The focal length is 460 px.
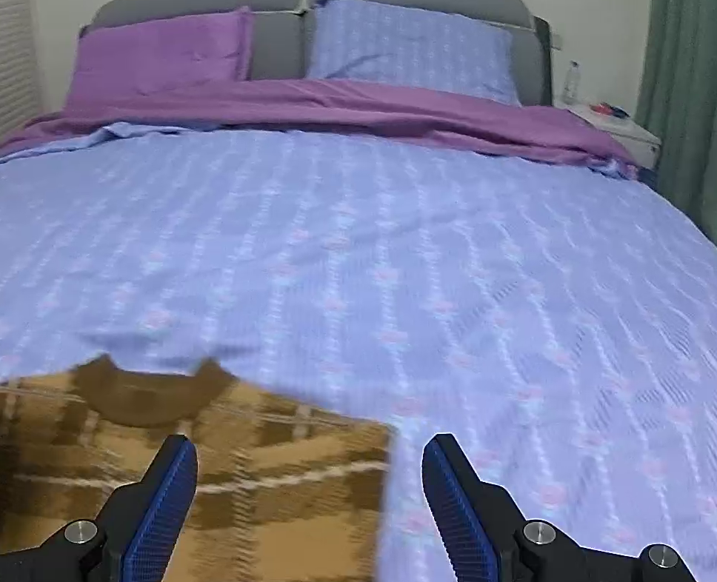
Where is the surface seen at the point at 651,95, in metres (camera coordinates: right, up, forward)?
(1.283, 0.846, 1.538)

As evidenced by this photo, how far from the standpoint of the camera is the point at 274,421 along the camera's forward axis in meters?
0.29

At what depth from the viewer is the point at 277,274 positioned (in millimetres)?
426

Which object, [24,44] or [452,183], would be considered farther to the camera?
[24,44]

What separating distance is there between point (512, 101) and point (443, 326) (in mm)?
1176

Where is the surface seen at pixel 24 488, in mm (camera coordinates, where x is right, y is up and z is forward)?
(-221, -132, 224)

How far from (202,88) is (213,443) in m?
1.06

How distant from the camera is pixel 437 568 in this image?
9.02 inches

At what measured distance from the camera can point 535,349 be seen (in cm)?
36.7

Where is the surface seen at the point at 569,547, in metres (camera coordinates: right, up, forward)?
(0.041, -0.046, 0.068)

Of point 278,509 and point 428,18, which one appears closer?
point 278,509

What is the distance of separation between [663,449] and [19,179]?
102.9cm

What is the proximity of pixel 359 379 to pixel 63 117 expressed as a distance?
109.3 cm

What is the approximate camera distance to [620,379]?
1.123 ft

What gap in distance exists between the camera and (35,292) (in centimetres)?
39.9

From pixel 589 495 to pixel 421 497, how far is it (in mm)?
120

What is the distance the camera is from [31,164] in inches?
29.37

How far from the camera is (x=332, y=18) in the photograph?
1.31 m

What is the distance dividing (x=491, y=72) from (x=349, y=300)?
1218 mm

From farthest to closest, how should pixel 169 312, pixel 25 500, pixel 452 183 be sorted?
pixel 452 183, pixel 169 312, pixel 25 500

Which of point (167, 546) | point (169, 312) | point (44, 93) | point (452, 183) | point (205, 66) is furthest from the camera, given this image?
point (44, 93)

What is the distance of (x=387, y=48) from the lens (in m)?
1.30

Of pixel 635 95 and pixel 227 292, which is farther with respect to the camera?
pixel 635 95
